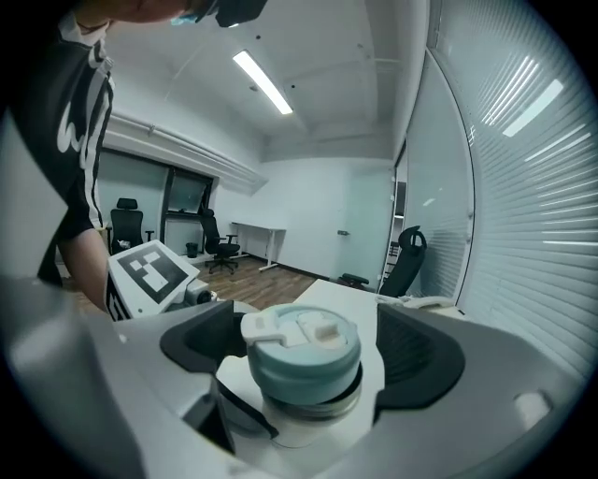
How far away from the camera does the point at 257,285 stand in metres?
2.102

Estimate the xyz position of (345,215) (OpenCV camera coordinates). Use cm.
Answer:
(76.7, -34.4, 245.5)

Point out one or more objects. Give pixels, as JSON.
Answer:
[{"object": "round blue-green lid", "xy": [305, 355]}]

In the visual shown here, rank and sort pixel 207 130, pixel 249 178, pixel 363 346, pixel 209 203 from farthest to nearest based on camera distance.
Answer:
pixel 249 178 → pixel 209 203 → pixel 207 130 → pixel 363 346

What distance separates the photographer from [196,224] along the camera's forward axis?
261.8 cm

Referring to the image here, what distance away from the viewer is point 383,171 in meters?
2.158

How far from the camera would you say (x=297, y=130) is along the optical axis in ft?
9.604

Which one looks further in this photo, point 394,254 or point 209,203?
point 209,203

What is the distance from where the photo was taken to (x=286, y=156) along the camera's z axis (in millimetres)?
3028

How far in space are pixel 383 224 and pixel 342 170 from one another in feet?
4.084

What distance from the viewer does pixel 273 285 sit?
86.79 inches

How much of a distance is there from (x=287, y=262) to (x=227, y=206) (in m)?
1.812

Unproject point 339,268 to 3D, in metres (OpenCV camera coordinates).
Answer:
(0.683, 0.609, 2.504)

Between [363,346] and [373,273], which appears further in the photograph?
[373,273]

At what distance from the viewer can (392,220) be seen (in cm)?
210.6

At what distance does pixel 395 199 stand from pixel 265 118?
10.284 ft

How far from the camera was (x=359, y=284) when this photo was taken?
1101mm

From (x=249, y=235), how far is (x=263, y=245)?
1.650 feet
